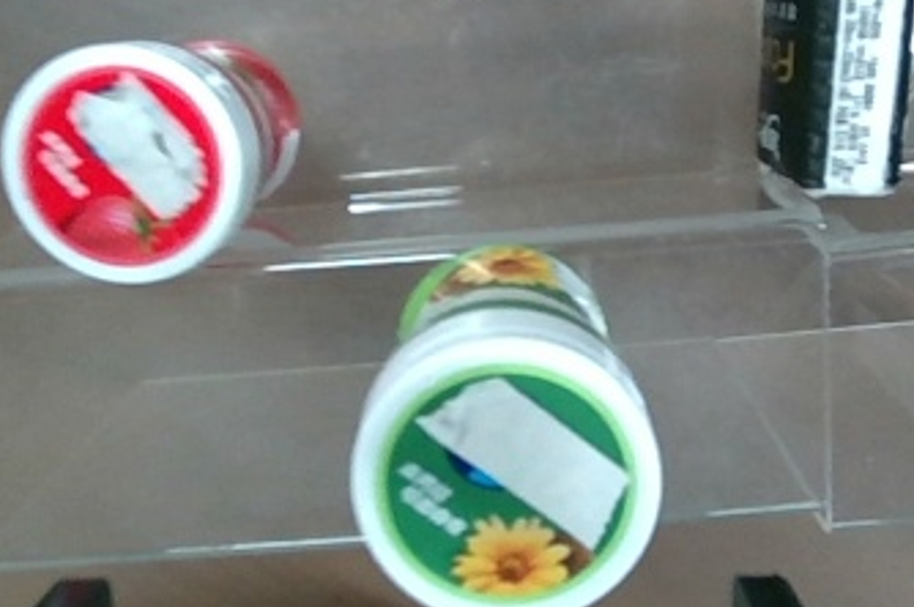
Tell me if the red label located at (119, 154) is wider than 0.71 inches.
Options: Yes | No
Yes
